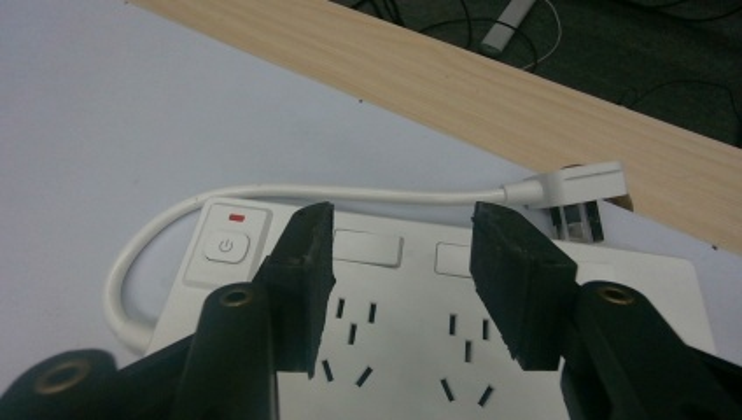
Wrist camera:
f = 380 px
Would shifting the white power strip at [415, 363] to the left, in the camera's view, reduce its clearance from the power button at [228, 244]? -> yes
If something struck the power button at [228, 244] on its right as seen in the photo, would the power button at [228, 244] move toward the edge or the middle of the frame? -> the edge
Measuring in pixels up from the bottom edge of the photo, is the power button at [228, 244] at a lesser height than the white power strip? -> no
If a horizontal line swept up the image from its bottom edge, which would it touch first, the power button at [228, 244] or the white power strip? -> the white power strip
